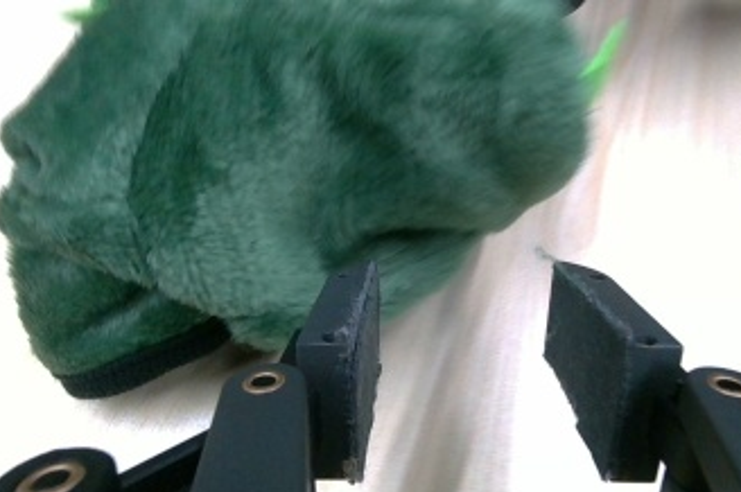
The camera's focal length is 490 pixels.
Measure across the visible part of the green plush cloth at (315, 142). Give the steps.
True size ≈ 13.2 cm
Opposite edges: (1, 227), (579, 71)
Size in the image = sqrt((579 - 1)^2 + (227 - 71)^2) = 599 px
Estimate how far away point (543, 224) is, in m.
0.182
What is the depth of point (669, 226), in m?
0.185
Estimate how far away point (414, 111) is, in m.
0.119
